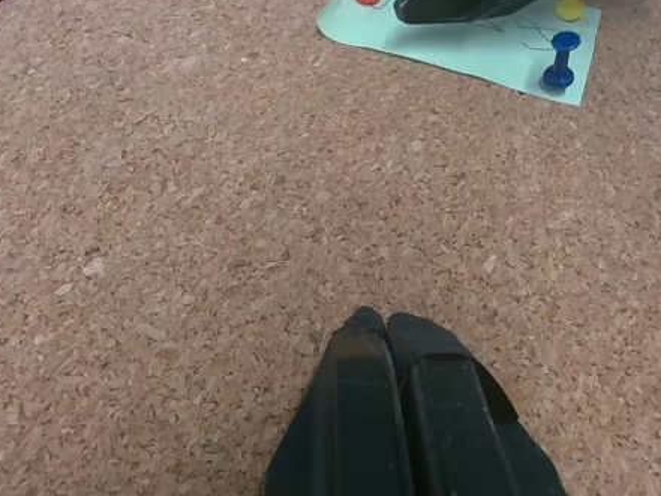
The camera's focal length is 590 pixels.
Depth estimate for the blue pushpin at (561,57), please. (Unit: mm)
147 mm
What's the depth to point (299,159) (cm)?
13.3 cm
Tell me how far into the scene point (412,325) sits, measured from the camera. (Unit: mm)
98 mm
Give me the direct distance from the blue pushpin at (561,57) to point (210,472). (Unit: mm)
125 mm
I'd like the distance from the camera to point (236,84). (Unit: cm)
14.9 cm
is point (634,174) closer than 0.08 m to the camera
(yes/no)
no
